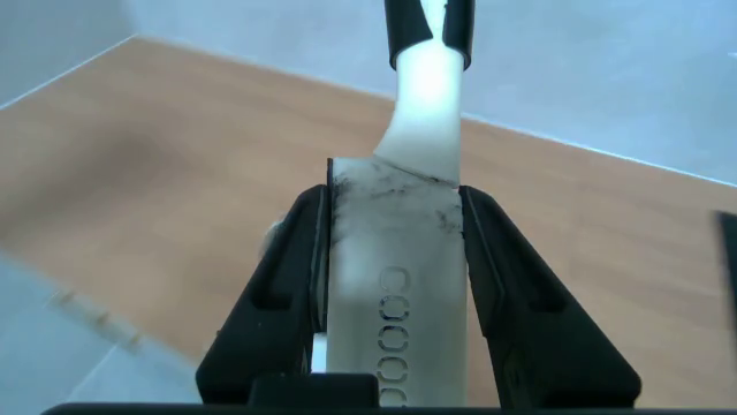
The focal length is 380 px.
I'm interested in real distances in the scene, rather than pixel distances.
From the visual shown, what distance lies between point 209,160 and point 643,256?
0.723 metres

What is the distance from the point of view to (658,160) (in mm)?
606

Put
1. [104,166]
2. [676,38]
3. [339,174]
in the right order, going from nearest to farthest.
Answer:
[339,174], [676,38], [104,166]

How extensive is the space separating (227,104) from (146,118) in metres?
0.173

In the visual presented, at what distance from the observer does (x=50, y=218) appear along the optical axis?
0.623 m

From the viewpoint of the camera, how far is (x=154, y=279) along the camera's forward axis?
53.8 cm

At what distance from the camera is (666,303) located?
0.485m

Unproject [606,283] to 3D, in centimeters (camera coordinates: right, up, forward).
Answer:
(32.5, -10.2, 50.7)

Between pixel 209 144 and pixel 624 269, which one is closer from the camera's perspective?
pixel 624 269

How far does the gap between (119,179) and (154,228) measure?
0.160 metres

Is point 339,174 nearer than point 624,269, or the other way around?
point 339,174

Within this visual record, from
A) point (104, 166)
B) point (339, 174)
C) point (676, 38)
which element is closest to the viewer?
point (339, 174)

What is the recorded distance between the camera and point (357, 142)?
68.0cm

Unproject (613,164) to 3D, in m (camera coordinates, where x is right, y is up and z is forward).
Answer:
(0.409, 0.073, 0.621)

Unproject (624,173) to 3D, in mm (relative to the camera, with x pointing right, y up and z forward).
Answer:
(424, 57, 614)

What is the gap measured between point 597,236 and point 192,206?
0.635 meters

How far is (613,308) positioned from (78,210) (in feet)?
2.711

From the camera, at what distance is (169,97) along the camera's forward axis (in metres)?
0.801

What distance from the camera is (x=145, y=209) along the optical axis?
625 millimetres

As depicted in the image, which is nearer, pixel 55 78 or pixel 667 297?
pixel 667 297

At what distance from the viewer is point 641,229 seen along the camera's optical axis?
0.561m

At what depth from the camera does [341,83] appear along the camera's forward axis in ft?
2.581

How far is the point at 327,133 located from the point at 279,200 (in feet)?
0.558
